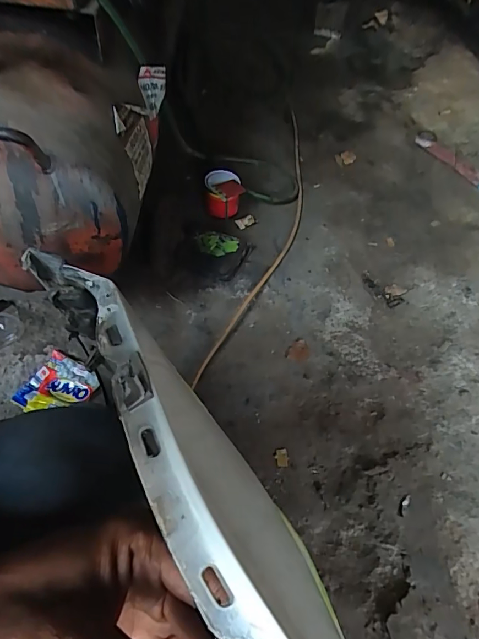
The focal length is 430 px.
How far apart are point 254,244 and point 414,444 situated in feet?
1.540

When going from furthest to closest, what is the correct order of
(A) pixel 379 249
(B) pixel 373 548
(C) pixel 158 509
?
(A) pixel 379 249, (B) pixel 373 548, (C) pixel 158 509

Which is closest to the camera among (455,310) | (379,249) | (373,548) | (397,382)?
(373,548)

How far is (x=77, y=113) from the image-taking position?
1.555 feet

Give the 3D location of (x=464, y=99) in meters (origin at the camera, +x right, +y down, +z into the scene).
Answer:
(0.635, -0.618, 1.206)

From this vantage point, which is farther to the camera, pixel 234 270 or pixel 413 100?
pixel 413 100

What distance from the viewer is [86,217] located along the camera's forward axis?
19.15 inches

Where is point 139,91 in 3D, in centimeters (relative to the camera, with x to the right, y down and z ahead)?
(-14.1, -32.2, 60.4)

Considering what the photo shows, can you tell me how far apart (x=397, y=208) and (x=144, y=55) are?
2.047 ft

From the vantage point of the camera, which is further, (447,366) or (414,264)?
(414,264)

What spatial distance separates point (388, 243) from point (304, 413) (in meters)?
0.441

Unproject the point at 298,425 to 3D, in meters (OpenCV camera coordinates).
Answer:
(0.094, 0.169, 0.684)

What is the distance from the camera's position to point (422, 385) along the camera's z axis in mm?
720

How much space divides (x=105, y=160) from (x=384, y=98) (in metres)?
1.009

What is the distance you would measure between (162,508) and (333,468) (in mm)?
552

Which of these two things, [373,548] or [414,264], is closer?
[373,548]

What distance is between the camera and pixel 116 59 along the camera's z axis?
0.555 metres

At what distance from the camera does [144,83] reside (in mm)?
603

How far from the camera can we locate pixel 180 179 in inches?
36.21

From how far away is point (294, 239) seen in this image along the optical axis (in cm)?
88.8

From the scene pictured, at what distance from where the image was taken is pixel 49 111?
17.95 inches

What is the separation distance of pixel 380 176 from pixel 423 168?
10.5 centimetres

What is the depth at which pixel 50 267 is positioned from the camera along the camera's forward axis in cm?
24.5
